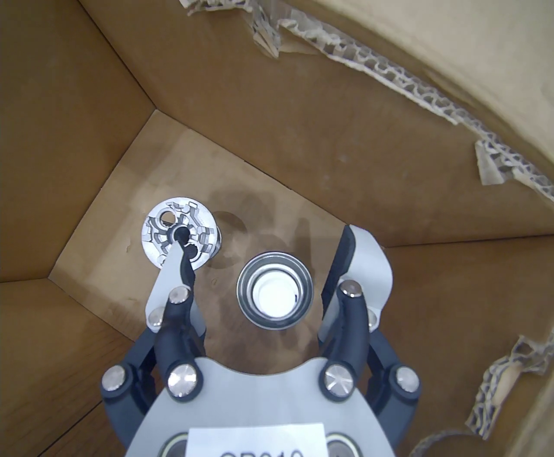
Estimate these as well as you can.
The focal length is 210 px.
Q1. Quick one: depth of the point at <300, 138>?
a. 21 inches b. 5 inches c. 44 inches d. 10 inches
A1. b

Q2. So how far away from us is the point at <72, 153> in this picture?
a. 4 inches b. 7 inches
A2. b

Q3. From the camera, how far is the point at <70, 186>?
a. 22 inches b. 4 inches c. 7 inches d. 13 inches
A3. c

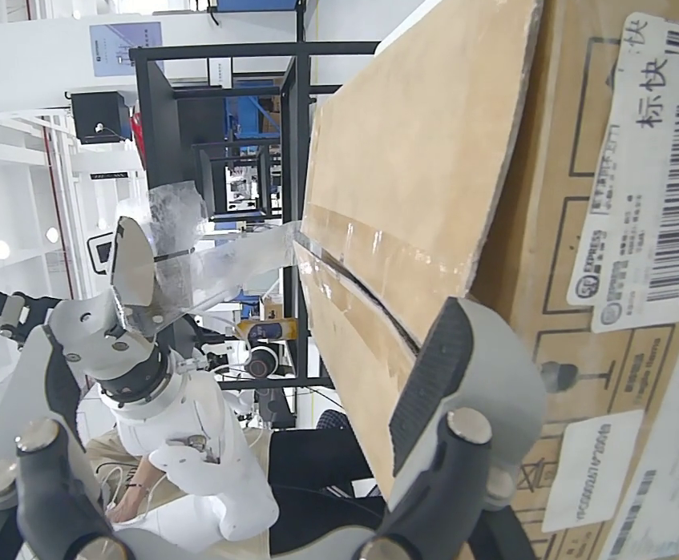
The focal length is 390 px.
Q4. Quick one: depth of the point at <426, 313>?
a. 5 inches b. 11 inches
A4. a

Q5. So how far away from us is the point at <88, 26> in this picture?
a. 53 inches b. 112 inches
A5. b

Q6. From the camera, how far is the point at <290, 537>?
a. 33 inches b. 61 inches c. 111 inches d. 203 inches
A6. a

